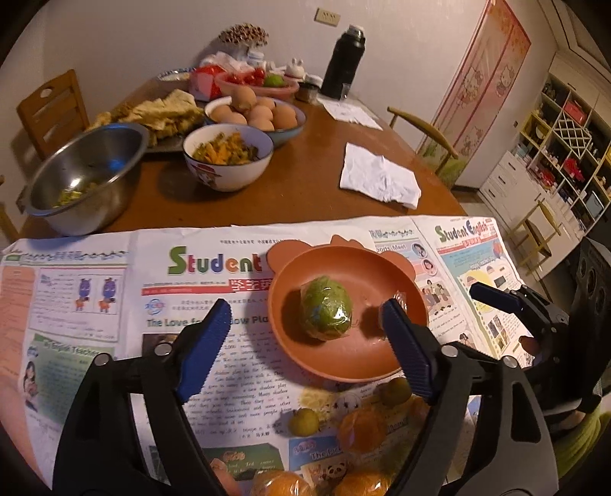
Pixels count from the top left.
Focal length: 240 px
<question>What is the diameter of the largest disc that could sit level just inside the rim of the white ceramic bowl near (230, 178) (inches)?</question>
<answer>4.3</answer>
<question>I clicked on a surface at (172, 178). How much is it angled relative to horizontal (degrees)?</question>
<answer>0</answer>
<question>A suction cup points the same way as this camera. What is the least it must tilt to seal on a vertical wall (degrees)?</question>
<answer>50</answer>
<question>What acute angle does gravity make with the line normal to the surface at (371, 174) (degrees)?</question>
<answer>5</answer>
